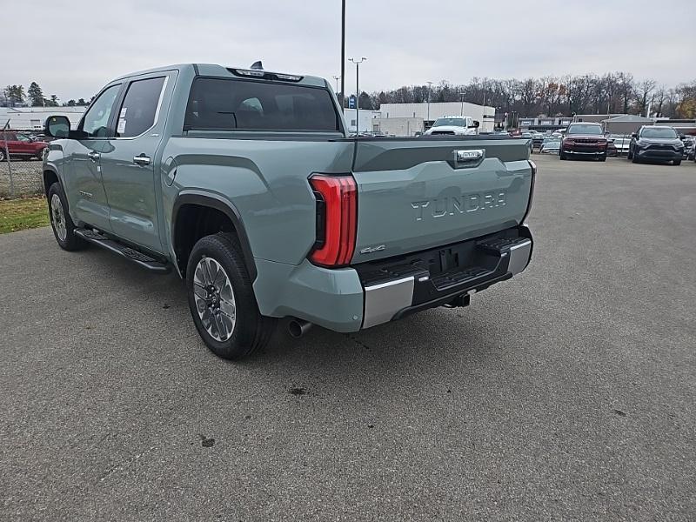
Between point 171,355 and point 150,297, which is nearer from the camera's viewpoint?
point 171,355

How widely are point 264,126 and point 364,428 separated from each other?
2766mm

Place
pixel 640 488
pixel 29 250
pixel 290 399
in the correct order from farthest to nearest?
pixel 29 250 > pixel 290 399 > pixel 640 488

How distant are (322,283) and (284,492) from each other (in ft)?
3.25

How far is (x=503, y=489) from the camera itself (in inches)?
92.2

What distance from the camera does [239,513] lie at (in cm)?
219

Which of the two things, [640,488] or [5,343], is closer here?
[640,488]

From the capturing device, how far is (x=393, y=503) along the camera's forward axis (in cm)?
226

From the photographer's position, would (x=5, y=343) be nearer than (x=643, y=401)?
No

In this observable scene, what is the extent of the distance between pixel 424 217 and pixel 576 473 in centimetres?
148

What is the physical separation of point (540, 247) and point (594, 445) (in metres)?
4.75

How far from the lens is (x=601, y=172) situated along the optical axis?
18.5m

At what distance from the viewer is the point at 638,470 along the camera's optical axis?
8.15ft

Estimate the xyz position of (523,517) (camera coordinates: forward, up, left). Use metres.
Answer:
(2.19, -1.08, -0.74)

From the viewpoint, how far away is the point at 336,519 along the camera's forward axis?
7.09ft

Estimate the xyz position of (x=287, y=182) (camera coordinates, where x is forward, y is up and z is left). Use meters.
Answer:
(2.71, 0.41, 0.31)

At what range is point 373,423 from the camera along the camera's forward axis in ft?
9.36

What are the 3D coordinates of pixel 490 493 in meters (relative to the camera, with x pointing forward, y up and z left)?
(2.31, -1.04, -0.63)

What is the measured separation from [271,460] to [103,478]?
76 centimetres

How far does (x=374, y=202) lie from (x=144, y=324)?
249cm

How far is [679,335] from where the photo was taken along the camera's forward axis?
4.13 metres

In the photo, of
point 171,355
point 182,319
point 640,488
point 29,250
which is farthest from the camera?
point 29,250

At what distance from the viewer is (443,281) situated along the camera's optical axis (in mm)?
3201
